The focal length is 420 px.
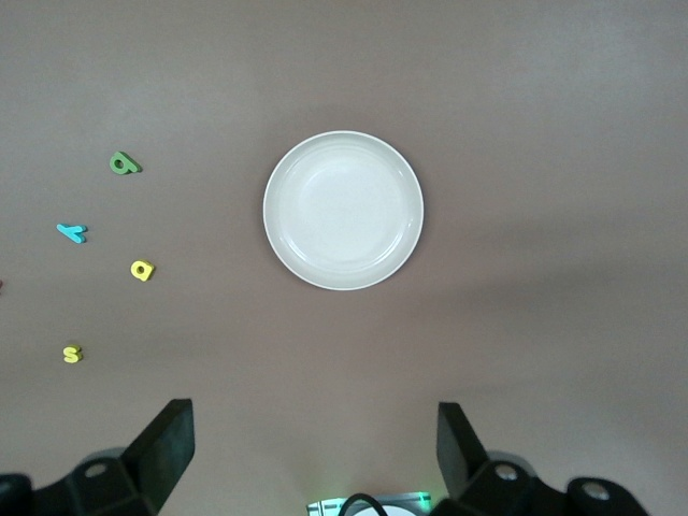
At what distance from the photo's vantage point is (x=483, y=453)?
11.5 centimetres

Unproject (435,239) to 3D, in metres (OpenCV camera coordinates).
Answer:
(0.117, -0.027, 0.545)

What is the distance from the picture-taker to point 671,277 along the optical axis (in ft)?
1.825

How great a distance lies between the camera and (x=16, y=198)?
535 millimetres

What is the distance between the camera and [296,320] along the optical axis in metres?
0.577

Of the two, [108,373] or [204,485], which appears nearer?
[108,373]

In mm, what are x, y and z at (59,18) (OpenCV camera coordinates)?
(-334, -281, 481)

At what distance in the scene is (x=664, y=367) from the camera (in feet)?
1.936

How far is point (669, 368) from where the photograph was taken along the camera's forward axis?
590mm

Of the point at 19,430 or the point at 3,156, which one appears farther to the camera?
the point at 19,430

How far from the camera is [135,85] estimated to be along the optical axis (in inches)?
19.64

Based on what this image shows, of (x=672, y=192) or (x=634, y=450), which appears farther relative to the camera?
(x=634, y=450)

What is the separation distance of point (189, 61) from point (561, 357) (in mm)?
627

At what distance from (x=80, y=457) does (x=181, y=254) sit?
0.379 meters

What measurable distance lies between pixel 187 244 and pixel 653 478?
0.779 m

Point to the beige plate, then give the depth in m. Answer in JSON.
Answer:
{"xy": [342, 210], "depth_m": 0.533}

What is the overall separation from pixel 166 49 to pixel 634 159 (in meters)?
0.589

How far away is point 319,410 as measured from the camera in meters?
0.615
